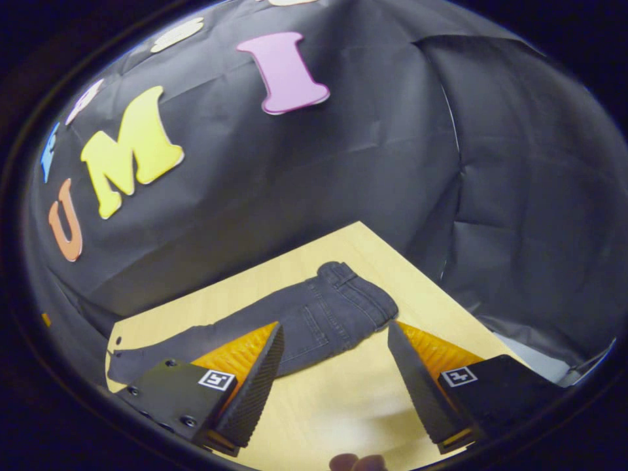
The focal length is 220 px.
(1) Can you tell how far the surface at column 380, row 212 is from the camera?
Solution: roughly 0.536 m
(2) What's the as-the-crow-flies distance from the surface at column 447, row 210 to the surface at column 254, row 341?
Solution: roughly 0.665 m
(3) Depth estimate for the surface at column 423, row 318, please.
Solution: roughly 0.230 m
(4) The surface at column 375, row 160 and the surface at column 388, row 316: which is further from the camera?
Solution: the surface at column 375, row 160
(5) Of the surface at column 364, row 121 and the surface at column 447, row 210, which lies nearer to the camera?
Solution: the surface at column 364, row 121
